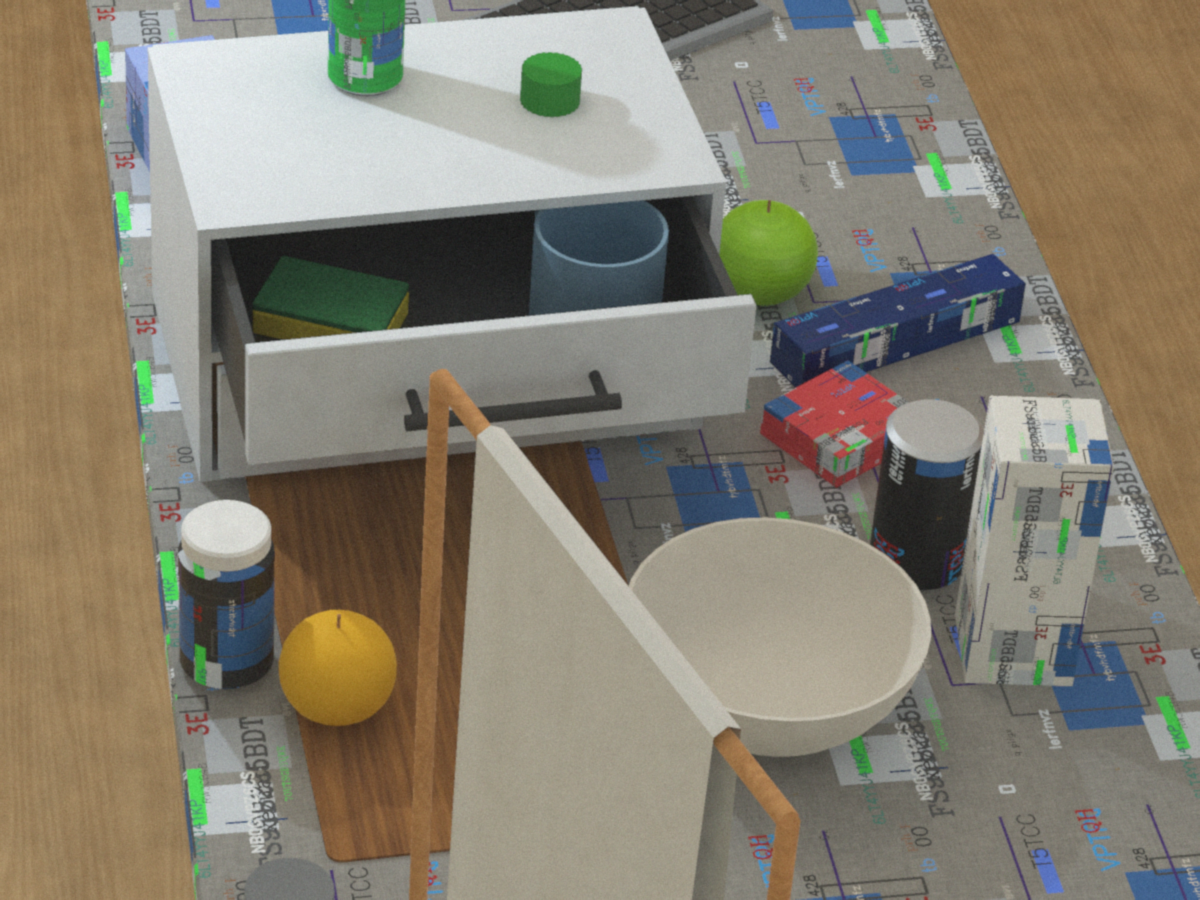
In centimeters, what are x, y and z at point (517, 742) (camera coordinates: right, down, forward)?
(-4.4, 15.5, 196.0)

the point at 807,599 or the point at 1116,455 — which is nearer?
the point at 807,599

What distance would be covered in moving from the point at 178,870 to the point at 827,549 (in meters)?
1.21

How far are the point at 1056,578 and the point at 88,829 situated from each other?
1393 mm

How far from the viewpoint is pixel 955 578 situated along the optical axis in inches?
99.77

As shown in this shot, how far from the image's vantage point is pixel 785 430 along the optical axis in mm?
2632

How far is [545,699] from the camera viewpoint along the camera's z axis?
6.269ft

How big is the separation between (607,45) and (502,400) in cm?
34.4

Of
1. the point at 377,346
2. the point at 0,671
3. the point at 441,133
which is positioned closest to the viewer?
the point at 377,346

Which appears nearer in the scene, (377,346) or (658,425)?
(377,346)

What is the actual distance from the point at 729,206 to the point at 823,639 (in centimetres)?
52.4

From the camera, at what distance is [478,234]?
2631 millimetres

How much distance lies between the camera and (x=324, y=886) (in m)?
2.25

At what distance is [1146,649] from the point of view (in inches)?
98.39

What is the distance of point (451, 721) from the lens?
2399mm

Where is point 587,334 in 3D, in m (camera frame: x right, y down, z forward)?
(-0.008, -0.075, 2.416)

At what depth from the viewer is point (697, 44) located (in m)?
3.04
